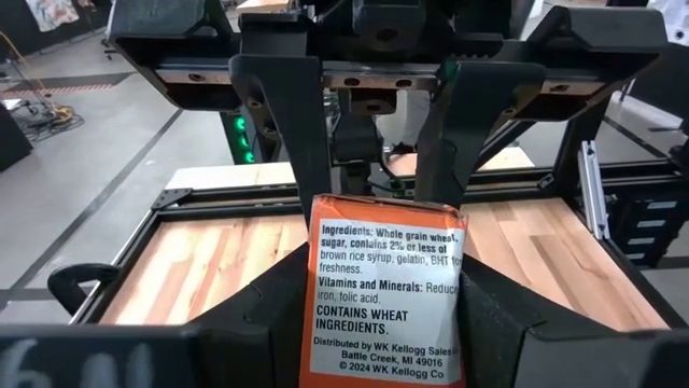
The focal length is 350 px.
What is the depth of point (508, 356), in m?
0.064
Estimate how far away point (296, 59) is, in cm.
10.6
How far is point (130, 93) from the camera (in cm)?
418.5
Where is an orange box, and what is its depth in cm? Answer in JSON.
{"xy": [381, 332], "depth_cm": 7.9}
